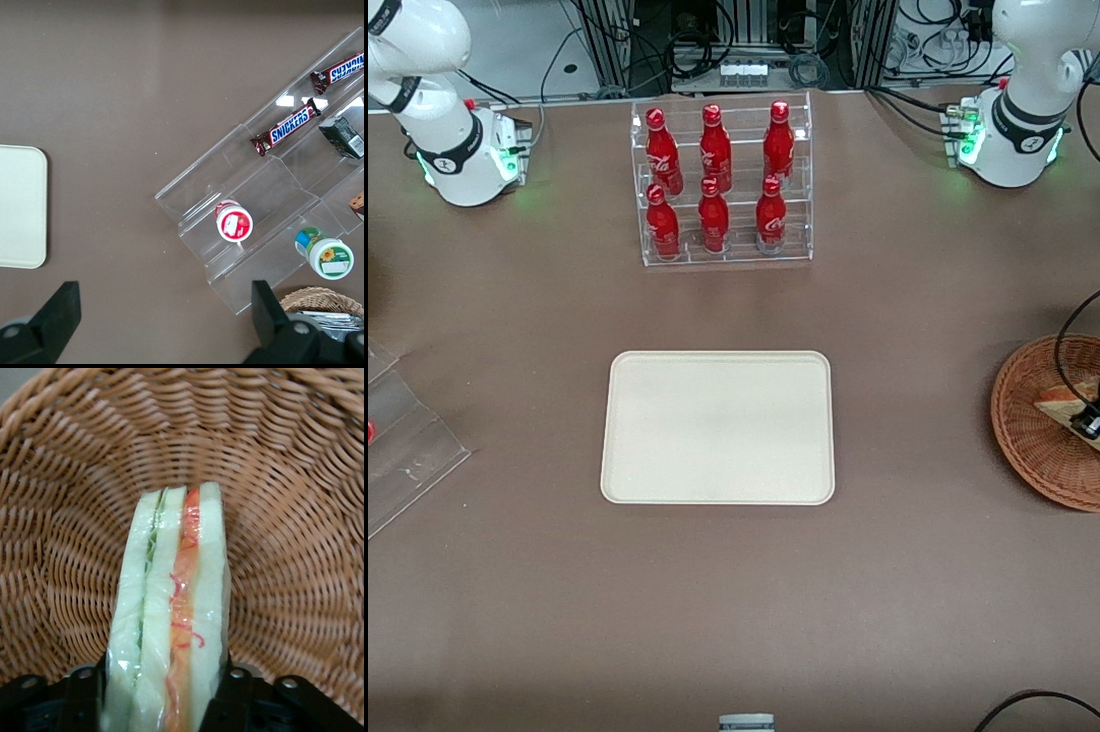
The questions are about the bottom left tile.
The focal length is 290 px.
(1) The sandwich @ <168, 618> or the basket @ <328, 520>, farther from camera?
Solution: The basket is farther.
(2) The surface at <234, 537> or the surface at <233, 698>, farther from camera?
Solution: The surface at <234, 537> is farther.
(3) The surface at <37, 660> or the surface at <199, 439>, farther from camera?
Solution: The surface at <37, 660> is farther.
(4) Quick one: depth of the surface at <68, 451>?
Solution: Roughly 179mm from the viewpoint.
